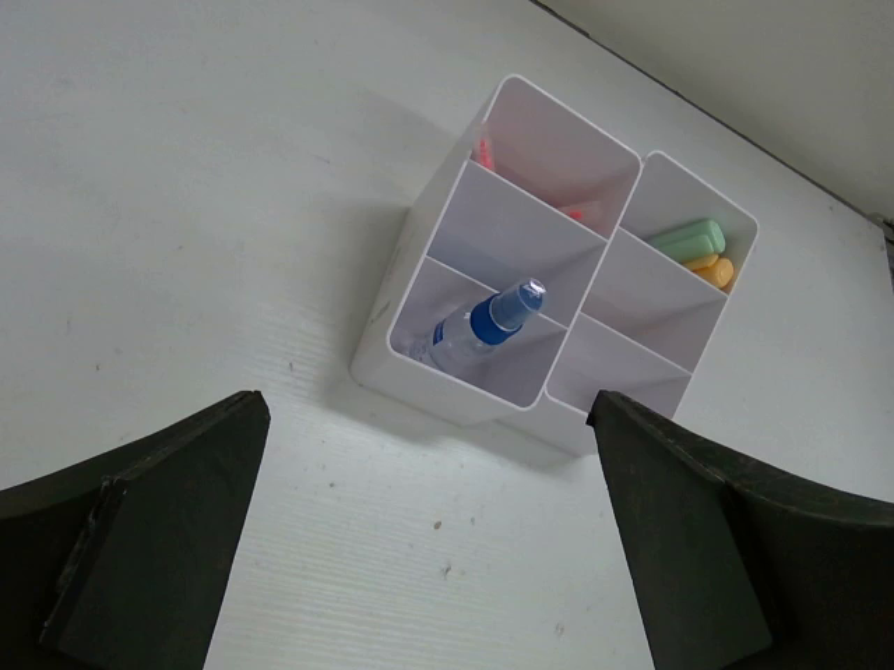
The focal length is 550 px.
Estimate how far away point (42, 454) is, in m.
0.26
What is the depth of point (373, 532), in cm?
31.7
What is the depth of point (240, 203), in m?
0.34
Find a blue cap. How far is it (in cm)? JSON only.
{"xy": [497, 317], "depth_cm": 25.9}
